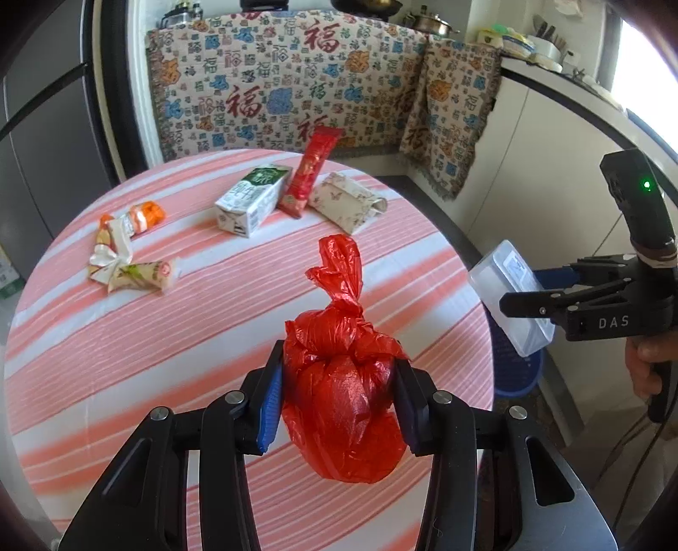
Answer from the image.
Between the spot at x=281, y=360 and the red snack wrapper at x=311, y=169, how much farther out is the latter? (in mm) ~198 millimeters
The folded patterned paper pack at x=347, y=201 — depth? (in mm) ~304 millimeters
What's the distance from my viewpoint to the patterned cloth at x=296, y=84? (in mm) ~680 millimeters
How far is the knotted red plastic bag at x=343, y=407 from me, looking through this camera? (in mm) ~87 millimeters
